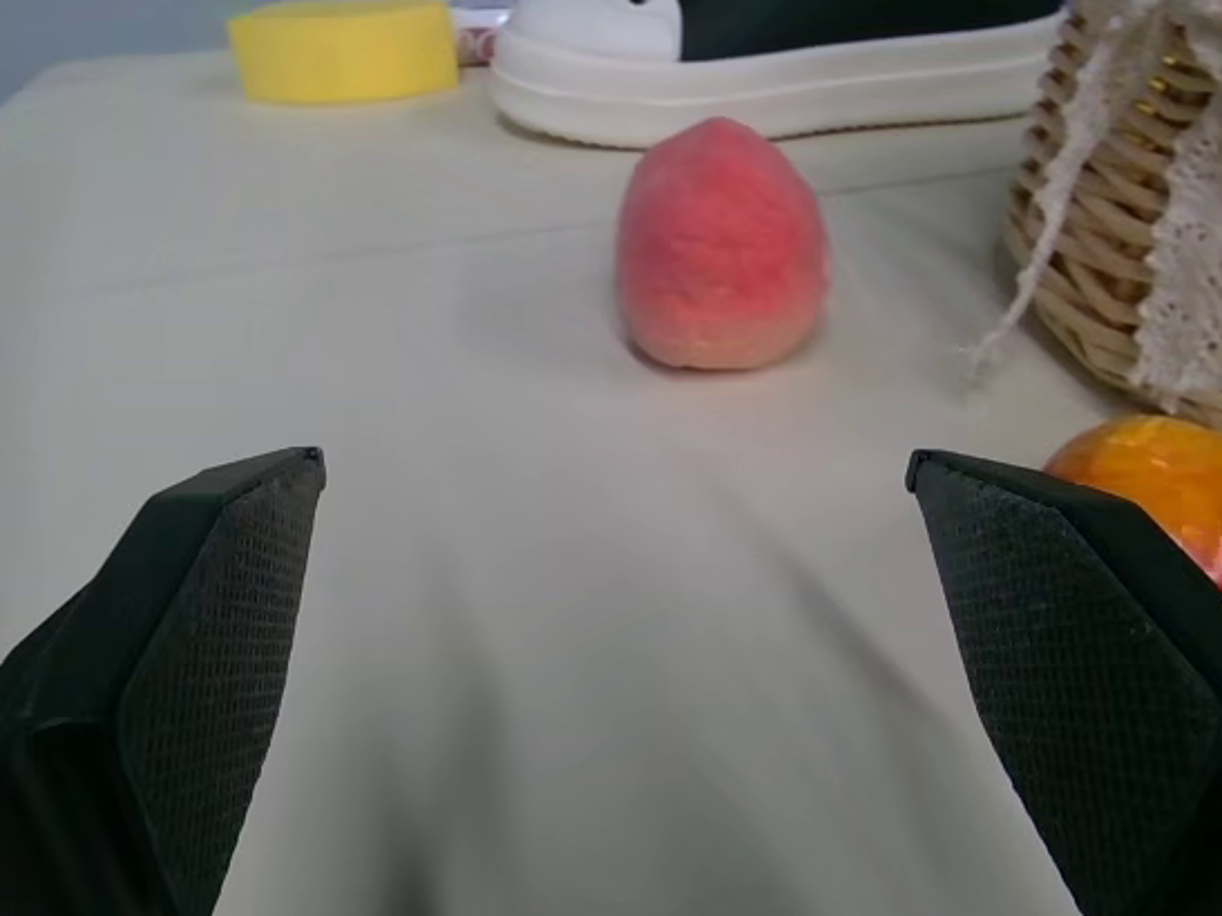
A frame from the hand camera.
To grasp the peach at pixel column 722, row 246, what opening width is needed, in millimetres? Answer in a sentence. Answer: To grasp the peach at pixel column 722, row 246, the gripper must open about 56 millimetres.
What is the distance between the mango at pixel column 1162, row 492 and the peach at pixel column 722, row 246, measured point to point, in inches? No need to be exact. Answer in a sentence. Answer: Measured in 3D, the distance from the mango at pixel column 1162, row 492 to the peach at pixel column 722, row 246 is 4 inches.
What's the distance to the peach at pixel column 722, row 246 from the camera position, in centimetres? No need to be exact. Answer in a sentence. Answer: The peach at pixel column 722, row 246 is at a depth of 22 centimetres.
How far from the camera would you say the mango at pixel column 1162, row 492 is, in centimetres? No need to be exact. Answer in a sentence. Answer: The range from the camera to the mango at pixel column 1162, row 492 is 15 centimetres.
